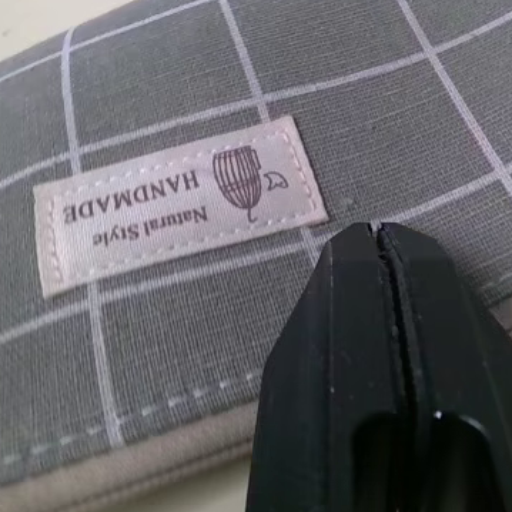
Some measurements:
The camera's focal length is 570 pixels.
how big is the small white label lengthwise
About 57 mm.

